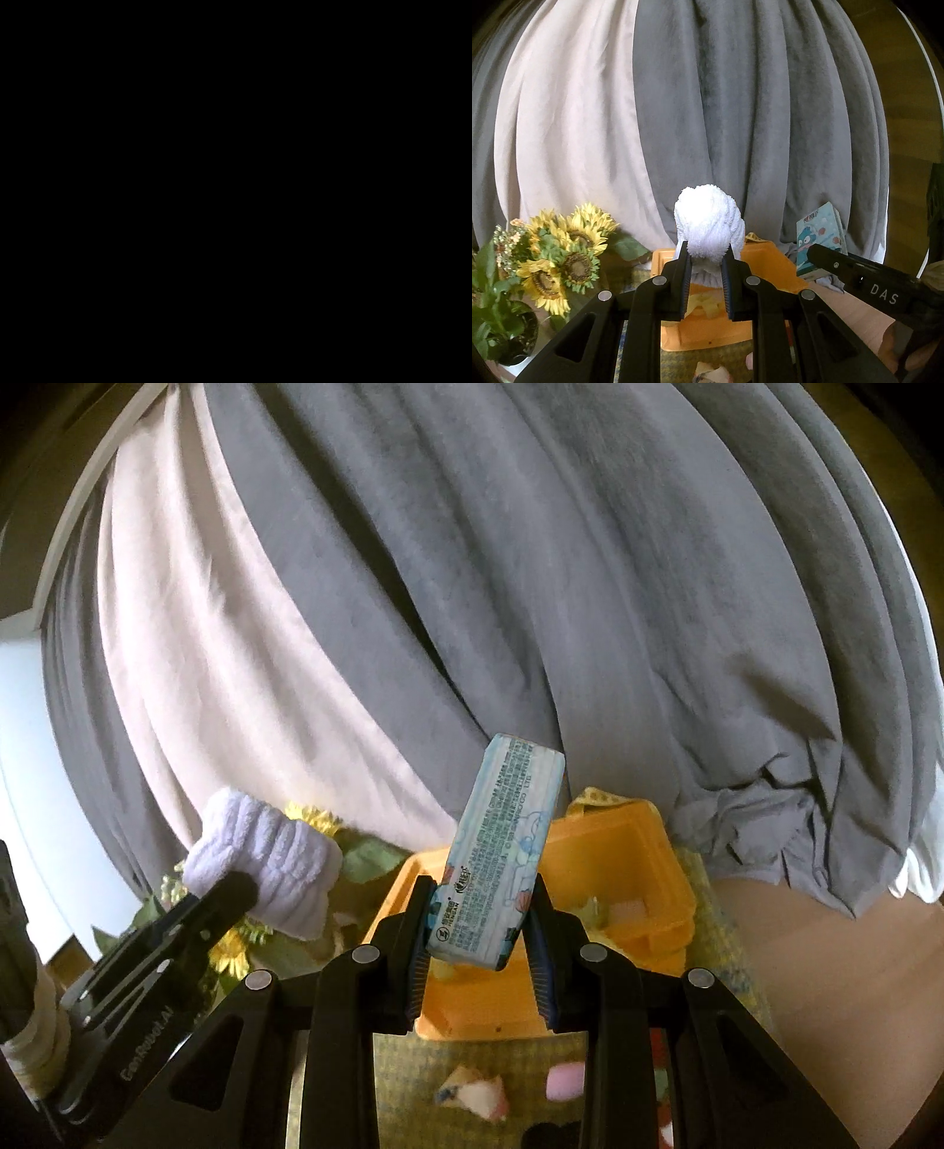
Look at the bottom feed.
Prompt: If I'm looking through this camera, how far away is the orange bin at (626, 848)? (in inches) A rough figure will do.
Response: I'd estimate 15 inches.

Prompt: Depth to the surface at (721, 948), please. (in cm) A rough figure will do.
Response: The depth is 30 centimeters.

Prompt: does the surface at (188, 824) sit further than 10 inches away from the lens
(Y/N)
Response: Y.

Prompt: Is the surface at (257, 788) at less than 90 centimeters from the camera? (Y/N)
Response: Y.

